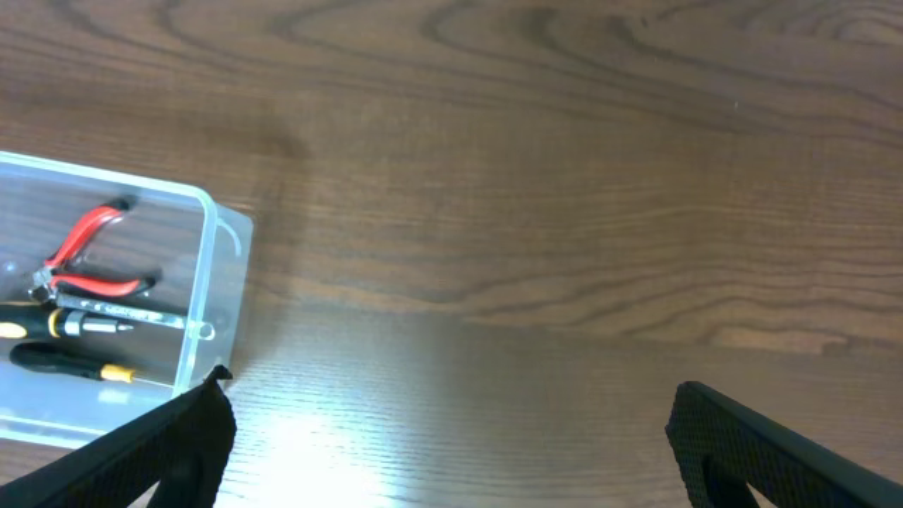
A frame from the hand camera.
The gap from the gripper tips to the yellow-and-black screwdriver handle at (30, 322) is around 44.5 cm.
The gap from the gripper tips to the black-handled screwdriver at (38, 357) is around 44.7 cm.
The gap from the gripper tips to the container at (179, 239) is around 39.2 cm.
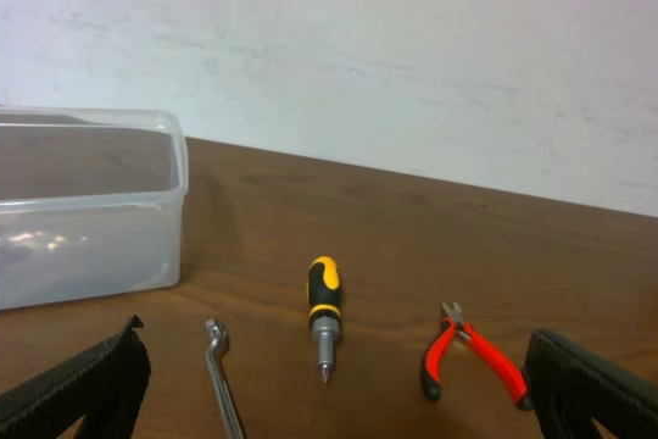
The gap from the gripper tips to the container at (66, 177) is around 41.6 cm.
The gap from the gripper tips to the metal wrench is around 23.4 cm.
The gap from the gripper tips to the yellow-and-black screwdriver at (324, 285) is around 23.3 cm.
